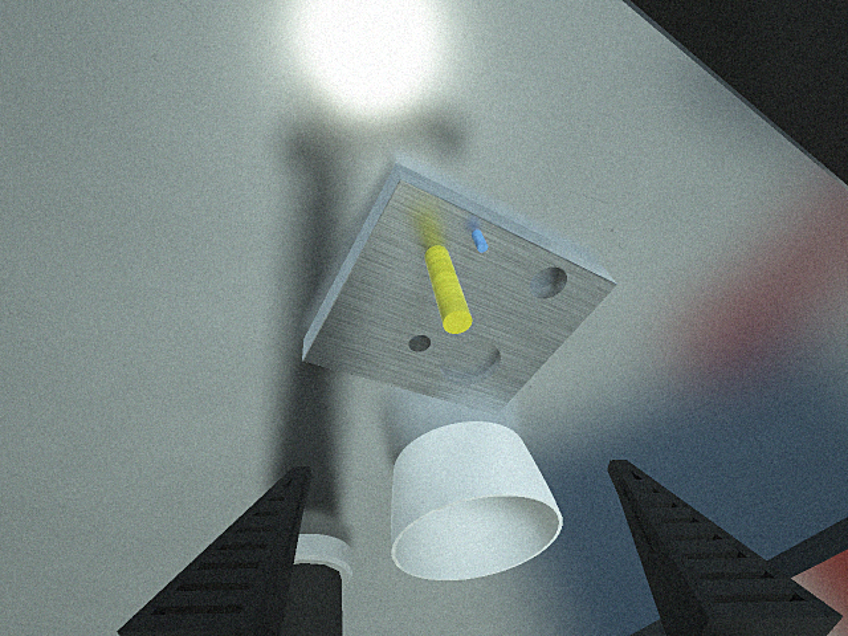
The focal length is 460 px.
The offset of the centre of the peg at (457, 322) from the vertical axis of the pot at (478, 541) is 201 millimetres.
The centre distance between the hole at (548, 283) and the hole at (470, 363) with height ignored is 63 millimetres.
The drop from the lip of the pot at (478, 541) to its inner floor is 58 millimetres.
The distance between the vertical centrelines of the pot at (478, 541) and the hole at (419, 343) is 149 millimetres.
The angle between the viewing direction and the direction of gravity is 40 degrees.
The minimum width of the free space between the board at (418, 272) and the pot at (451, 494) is 25 millimetres.
